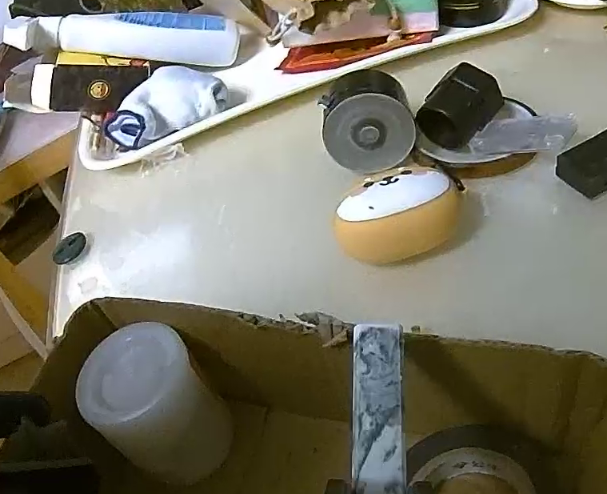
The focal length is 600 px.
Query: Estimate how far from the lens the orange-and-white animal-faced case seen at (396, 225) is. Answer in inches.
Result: The camera is 11.9 in from the orange-and-white animal-faced case seen at (396, 225).
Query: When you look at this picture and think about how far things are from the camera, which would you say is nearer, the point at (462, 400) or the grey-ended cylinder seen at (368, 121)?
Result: The point at (462, 400), I think.
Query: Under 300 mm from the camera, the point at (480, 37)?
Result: No
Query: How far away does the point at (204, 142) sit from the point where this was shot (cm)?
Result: It's 48.5 cm away.
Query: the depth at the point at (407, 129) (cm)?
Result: Roughly 36.7 cm.
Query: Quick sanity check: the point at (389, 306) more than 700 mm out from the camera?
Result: No
